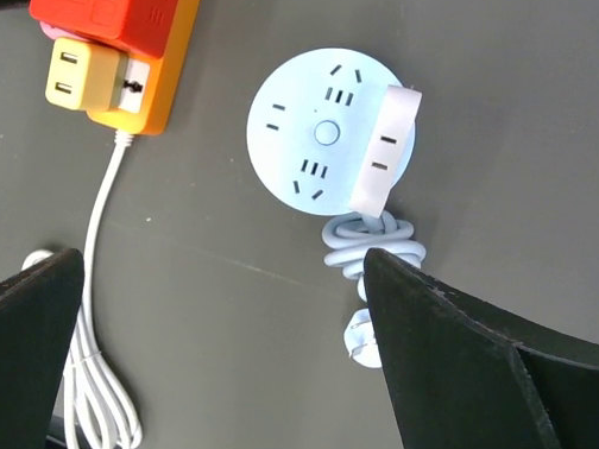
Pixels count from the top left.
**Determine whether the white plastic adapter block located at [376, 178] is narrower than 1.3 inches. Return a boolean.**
True

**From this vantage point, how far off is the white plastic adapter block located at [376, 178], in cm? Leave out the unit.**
22.0

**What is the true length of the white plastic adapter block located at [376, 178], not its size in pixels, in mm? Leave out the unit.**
62

